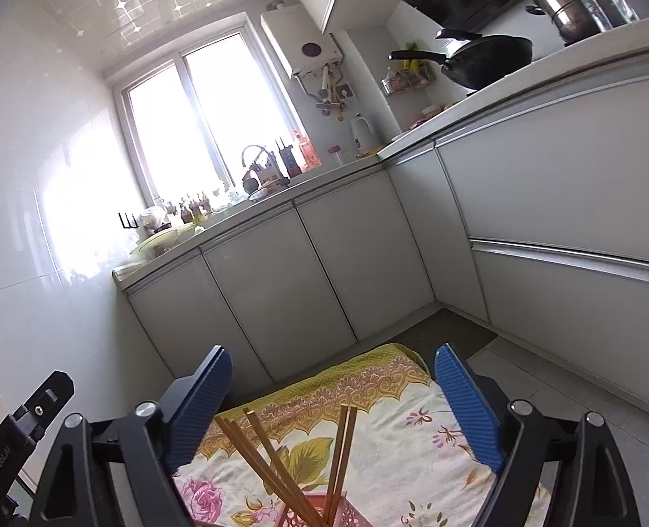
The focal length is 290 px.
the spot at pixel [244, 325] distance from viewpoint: 1104 mm
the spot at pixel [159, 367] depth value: 1009 mm
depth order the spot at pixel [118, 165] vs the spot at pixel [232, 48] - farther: The spot at pixel [232, 48]
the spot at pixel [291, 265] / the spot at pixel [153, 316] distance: 622 mm
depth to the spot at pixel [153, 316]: 1034 mm
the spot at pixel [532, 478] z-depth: 39 mm
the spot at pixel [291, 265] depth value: 1111 mm
